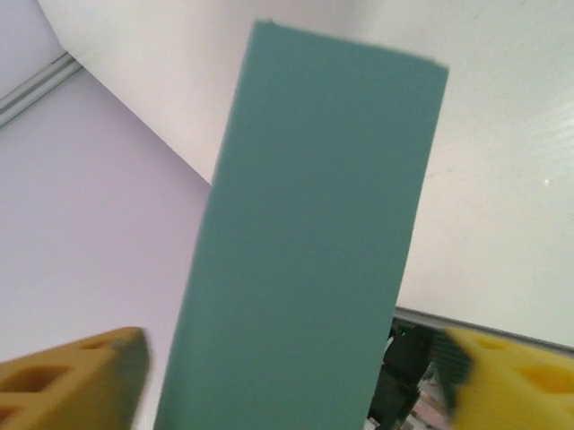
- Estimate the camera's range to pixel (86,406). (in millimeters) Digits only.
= 69
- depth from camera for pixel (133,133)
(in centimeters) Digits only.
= 71.2
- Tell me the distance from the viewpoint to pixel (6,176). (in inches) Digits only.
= 24.6
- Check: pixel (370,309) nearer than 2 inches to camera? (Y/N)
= N
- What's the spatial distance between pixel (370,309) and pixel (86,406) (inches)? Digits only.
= 2.4
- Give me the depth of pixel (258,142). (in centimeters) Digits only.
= 7.2
